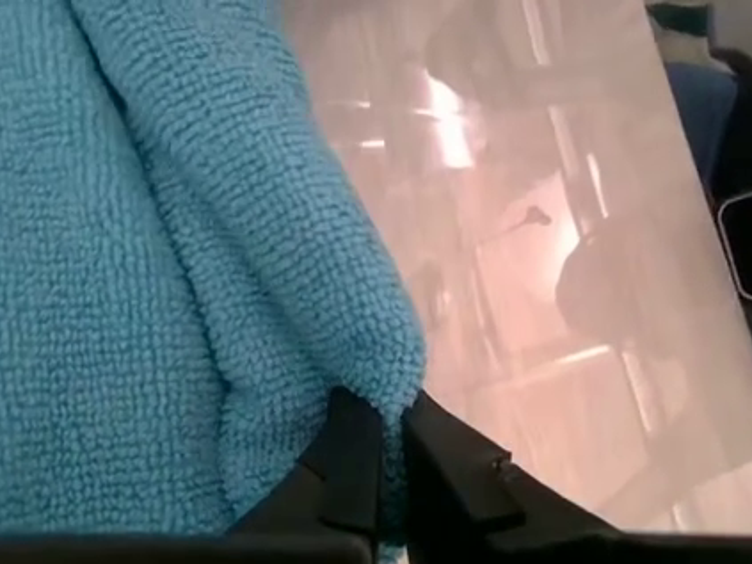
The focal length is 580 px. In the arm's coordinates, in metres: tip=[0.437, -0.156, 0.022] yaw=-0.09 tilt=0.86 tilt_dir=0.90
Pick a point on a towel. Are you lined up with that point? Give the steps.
Towel: at (80, 287)
Spot straight below the gripper: (341, 435)
Error right in the picture ≈ -0.054 m
Error up in the picture ≈ 0.021 m
Picture right, in the arm's axes = (cos(yaw), sin(yaw)) = (cos(-0.09), sin(-0.09)) = (0.996, -0.090)
Picture up, in the arm's axes = (-sin(yaw), cos(yaw)) = (0.090, 0.996)
Move = error right * picture right + error up * picture up = -0.054 * (0.996, -0.090) + 0.021 * (0.090, 0.996) = (-0.052, 0.026) m
New position = tip + move = (0.437, -0.156) + (-0.052, 0.026) = (0.385, -0.130) m
Length of the move = sqrt((-0.052)^2 + 0.026^2) = 0.058 m
Lined up (within 0.02 m)? 0.058 >= 0.02, so no
